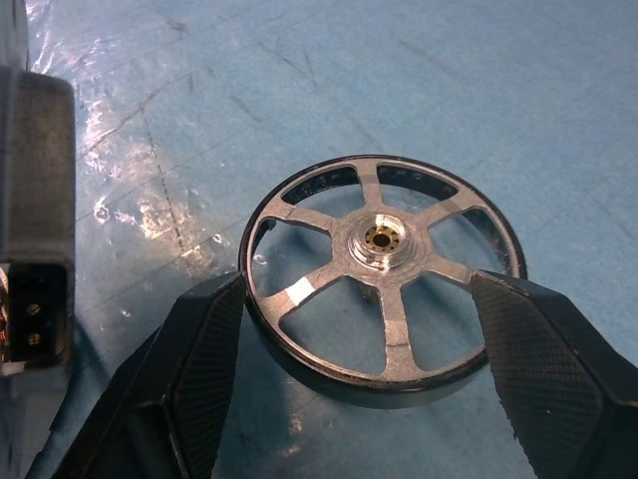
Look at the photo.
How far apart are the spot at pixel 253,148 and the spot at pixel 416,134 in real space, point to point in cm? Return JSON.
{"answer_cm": 7.3}
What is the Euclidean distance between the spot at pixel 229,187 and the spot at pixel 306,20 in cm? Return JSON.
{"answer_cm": 11.3}
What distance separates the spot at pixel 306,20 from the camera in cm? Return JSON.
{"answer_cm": 21.3}
